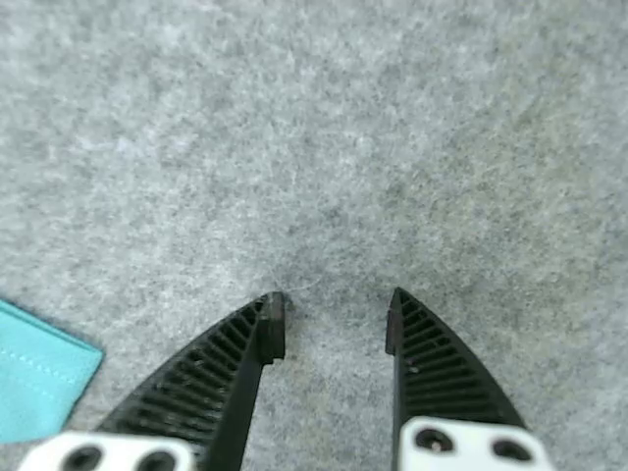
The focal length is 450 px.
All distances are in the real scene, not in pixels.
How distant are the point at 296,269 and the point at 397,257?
2.8 cm

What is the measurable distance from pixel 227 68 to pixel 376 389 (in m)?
0.097

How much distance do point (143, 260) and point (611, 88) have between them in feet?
0.420

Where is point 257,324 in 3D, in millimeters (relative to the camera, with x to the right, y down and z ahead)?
(-11, 22, 108)

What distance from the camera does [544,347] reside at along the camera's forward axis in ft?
0.427

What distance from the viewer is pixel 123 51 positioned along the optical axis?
0.107m

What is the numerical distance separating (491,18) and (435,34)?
0.014 meters

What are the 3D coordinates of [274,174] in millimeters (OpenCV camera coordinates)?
(-7, -15, 114)

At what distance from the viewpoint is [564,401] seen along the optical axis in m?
0.135

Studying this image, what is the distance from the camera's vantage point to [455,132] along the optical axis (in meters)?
0.114

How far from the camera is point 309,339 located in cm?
12.6

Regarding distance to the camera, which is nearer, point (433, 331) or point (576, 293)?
point (433, 331)

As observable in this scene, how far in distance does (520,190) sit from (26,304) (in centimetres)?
13.6

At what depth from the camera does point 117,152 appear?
112 mm

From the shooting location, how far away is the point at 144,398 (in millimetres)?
86

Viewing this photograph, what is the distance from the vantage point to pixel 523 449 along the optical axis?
7.1 centimetres

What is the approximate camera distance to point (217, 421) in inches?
3.22

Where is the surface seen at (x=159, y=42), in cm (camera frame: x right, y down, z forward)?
(-3.4, -4.5, 10.6)

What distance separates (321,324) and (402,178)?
4.6 cm
